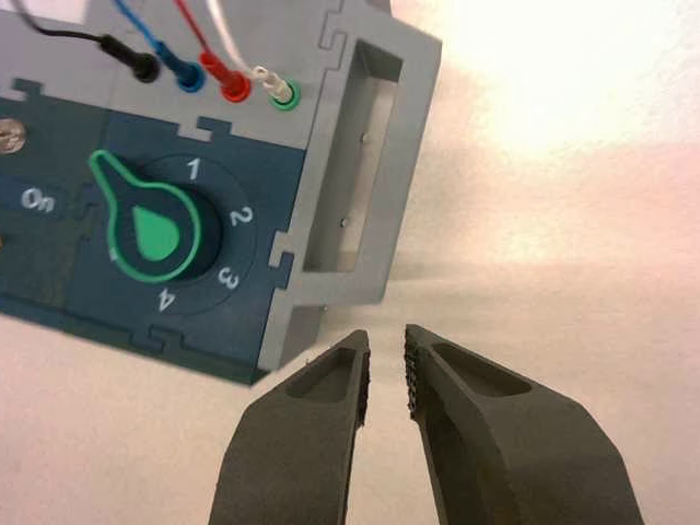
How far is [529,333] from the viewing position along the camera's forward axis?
27.5 cm

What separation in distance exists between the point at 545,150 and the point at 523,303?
0.093 meters

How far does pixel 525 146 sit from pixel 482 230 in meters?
0.057

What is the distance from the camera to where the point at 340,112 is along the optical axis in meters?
0.207

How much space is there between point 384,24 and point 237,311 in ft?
0.469

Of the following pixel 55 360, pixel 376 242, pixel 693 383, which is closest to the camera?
pixel 376 242

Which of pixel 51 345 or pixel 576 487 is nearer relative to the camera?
pixel 576 487

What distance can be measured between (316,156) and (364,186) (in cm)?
8.6

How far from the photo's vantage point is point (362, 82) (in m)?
0.233

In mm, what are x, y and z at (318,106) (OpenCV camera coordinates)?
(-14, -69, 206)

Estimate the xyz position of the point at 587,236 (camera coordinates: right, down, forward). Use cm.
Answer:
(14.0, -1.5, 27.0)

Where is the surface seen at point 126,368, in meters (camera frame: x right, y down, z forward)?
(-0.151, 0.071, 0.317)

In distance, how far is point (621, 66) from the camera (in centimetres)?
26.7

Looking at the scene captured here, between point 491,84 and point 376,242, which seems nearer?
point 376,242

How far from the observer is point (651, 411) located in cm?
26.4

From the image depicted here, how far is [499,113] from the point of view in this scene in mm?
278

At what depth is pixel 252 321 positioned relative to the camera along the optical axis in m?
0.210

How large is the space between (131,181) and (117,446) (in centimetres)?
21.2

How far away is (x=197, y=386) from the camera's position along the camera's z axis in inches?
12.16

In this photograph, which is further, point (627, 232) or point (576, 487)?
point (627, 232)

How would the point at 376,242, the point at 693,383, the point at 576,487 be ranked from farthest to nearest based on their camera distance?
the point at 693,383, the point at 376,242, the point at 576,487

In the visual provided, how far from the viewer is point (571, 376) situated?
0.889ft

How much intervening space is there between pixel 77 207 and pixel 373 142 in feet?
0.543
